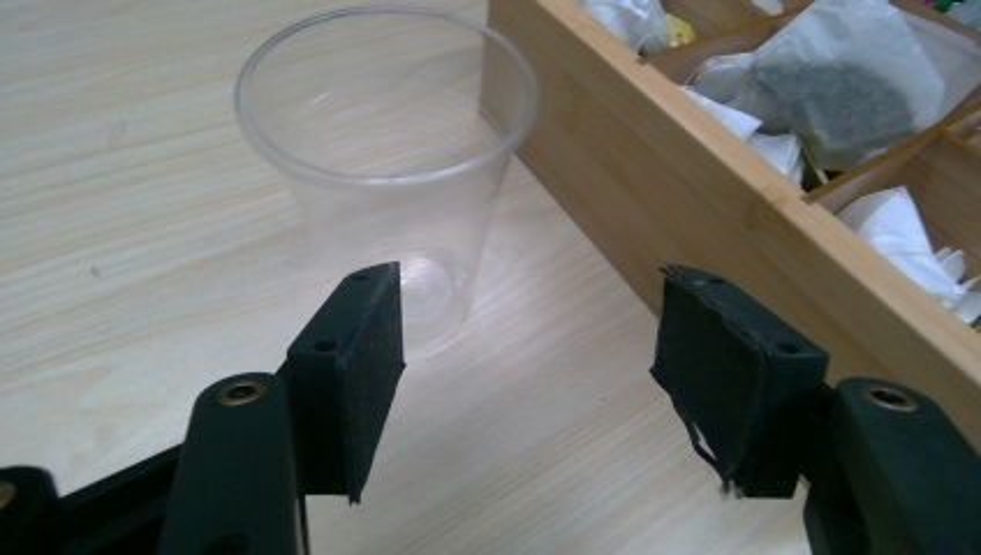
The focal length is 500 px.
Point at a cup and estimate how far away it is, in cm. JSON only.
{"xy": [387, 93], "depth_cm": 16.4}
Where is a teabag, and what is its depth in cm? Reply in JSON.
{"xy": [843, 68], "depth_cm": 15.9}
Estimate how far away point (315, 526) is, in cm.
15.1
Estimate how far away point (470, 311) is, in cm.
19.7
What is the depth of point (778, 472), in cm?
7.6
